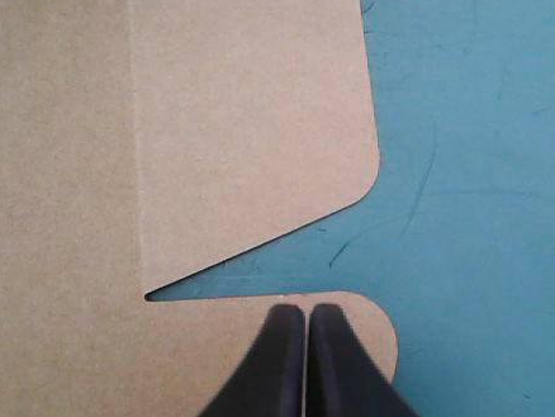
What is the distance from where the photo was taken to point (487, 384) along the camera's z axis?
0.749ft

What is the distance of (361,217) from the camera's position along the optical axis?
0.791 feet

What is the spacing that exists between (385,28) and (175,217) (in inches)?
4.55

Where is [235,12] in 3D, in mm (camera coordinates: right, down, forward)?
(-17, -80, 254)

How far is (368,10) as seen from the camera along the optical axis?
10.13 inches

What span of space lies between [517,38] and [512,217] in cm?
7.6

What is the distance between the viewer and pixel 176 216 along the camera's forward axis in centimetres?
23.7

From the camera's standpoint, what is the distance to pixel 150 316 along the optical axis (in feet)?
0.741

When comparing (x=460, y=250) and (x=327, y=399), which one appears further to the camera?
(x=460, y=250)

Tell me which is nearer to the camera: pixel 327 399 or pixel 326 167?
pixel 327 399

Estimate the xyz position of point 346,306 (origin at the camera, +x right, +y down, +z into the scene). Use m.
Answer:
(0.025, 0.036, 0.231)

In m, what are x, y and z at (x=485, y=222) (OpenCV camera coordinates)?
(0.080, 0.005, 0.240)

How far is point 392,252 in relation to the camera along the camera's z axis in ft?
0.783

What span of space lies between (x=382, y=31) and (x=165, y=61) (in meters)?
0.090

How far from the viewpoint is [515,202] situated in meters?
0.241

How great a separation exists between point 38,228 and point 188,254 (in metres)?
0.056

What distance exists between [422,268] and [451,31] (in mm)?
100

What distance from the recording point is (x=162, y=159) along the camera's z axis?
24.3cm

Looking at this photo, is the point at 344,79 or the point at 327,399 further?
the point at 344,79

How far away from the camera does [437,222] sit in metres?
0.240

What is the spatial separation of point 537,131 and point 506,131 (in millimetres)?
12
